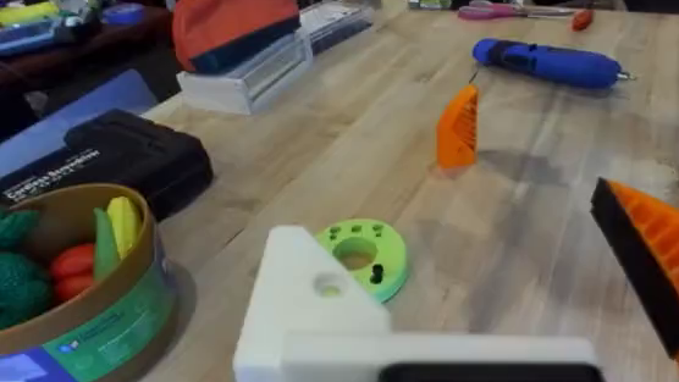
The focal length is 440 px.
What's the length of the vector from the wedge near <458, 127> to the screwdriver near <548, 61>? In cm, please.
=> approx. 22.9 cm
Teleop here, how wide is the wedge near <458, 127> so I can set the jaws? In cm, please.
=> approx. 4.1 cm
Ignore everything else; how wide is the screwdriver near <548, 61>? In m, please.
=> approx. 0.047 m
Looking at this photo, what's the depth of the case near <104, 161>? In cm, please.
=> approx. 44.3 cm
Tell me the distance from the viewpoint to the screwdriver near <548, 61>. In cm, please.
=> approx. 60.1 cm
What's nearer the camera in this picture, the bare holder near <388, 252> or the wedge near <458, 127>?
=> the bare holder
